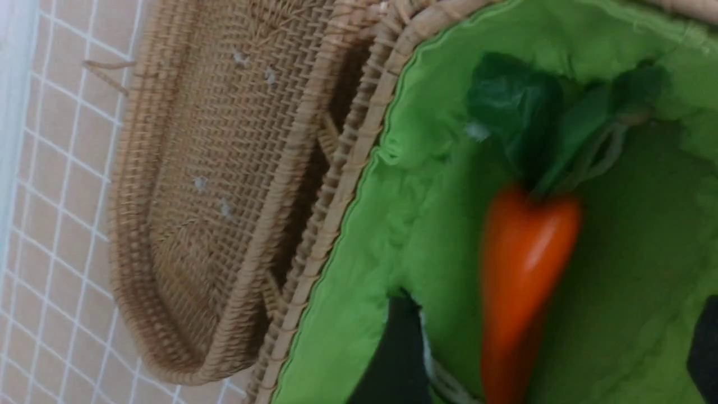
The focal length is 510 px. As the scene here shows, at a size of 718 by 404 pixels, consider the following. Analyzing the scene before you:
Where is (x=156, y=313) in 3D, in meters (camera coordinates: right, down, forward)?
(-0.127, 0.065, 0.313)

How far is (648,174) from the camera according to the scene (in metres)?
0.21

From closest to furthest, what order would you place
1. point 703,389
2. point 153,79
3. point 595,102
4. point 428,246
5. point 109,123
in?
point 703,389 < point 595,102 < point 428,246 < point 153,79 < point 109,123

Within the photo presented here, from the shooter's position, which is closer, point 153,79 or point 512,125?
point 512,125

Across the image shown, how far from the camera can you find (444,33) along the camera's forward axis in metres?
0.14

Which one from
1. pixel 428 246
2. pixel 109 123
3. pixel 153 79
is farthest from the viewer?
pixel 109 123

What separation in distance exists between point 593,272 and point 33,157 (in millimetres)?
453

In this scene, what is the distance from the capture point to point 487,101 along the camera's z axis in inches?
8.32

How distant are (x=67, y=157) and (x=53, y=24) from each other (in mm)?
107

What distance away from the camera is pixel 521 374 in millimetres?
241

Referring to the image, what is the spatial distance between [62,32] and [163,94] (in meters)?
0.16

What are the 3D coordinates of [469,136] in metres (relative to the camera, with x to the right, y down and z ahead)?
(0.049, -0.033, 0.234)

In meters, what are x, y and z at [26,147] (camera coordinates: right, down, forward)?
(-0.293, -0.053, 0.443)

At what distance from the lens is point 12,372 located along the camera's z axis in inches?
20.79

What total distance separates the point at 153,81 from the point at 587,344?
0.28m

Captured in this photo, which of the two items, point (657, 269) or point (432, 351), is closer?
point (657, 269)

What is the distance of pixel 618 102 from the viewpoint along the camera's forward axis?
0.642 ft

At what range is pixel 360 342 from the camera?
248 mm

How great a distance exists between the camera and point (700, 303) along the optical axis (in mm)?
198

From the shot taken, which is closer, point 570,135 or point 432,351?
point 570,135

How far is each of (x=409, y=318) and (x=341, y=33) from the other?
136 millimetres

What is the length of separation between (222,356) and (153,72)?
7.15 inches

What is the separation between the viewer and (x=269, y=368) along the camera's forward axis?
0.669ft
